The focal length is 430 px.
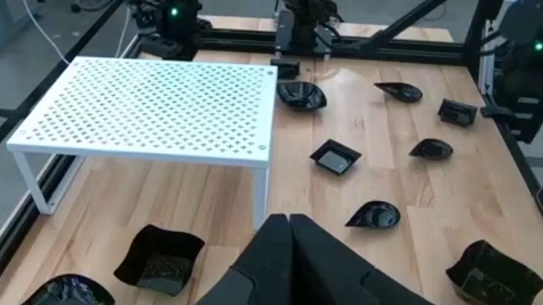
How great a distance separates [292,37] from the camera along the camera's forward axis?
96.4 centimetres

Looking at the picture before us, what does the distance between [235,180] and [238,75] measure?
6.34 inches

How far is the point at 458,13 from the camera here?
8.521 ft

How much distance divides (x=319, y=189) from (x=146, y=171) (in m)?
0.27

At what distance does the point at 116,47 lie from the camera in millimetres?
2669

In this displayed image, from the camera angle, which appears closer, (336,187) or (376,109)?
(336,187)

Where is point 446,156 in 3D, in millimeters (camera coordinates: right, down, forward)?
(287, 7, 724)

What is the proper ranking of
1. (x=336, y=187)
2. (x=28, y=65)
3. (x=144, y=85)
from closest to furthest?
(x=144, y=85)
(x=336, y=187)
(x=28, y=65)

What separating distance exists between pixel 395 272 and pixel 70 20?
9.941ft

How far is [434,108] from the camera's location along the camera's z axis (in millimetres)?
845

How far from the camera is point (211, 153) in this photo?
510 mm

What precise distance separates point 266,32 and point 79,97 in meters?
0.54

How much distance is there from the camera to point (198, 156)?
1.668ft

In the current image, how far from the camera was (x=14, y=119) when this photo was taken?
83.30 inches

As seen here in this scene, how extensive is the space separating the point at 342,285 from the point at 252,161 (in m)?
0.44

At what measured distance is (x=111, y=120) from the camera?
21.83 inches

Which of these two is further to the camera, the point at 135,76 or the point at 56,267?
the point at 135,76

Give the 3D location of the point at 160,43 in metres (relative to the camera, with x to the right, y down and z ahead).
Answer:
(-0.188, -0.185, 0.727)

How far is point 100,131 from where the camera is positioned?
536mm

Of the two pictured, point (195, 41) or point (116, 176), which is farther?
point (195, 41)

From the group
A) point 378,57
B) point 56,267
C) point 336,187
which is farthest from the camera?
point 378,57

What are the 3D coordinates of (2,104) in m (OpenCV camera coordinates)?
(-1.418, -0.253, 2.200)

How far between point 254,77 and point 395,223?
292 mm
